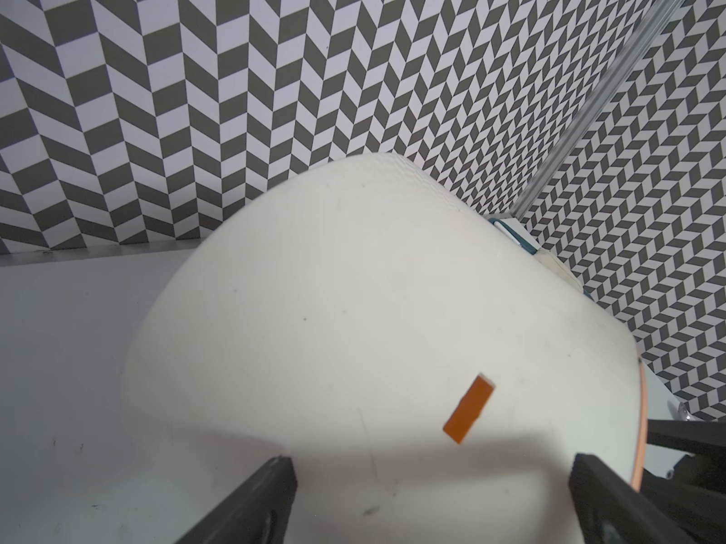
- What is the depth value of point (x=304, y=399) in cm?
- 10.3 cm
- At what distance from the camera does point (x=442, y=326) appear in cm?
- 10.8 cm
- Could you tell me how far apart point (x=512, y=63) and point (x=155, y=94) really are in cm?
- 48.1 cm
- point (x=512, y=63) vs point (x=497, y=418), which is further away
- point (x=512, y=63)
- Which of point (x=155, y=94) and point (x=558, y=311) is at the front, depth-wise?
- point (x=558, y=311)
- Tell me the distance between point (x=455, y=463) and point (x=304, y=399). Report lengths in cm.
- 5.4 cm
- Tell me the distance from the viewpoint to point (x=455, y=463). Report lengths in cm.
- 9.5 cm
